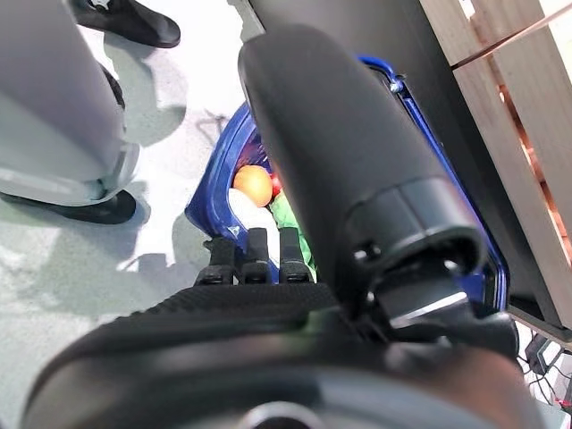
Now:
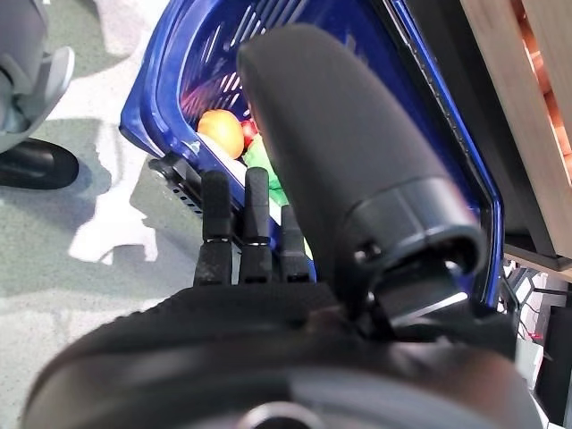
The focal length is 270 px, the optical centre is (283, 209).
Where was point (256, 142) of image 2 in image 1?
[282, 195]
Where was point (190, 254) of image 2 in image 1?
hidden
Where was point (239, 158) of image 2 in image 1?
[267, 206]
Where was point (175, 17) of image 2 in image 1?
[230, 139]
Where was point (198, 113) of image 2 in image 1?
[236, 169]
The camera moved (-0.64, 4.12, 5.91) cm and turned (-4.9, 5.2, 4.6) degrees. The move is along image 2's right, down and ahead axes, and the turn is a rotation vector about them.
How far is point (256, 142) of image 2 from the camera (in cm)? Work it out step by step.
In image 1: (282, 195)
Lens distortion: small
With the camera's turn undone = (282, 195) rotated by (4.9, -5.2, -4.6) degrees = (255, 173)
Parallax in y = 173 − 142 = 31 px
Pixels from centre = 173 − 209 = -36 px
Depth = (focal length × move down − pixels from centre × move ahead) / parallax = (270 × 4.12 − (-36) × 5.91) / 31 = (1112.4 − (-212.76)) / 31 = 1325.16 / 31 = 42.7 cm
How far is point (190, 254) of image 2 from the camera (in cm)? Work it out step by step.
In image 1: hidden, so can't triangulate
Depth by eye ≈ 48.0 cm
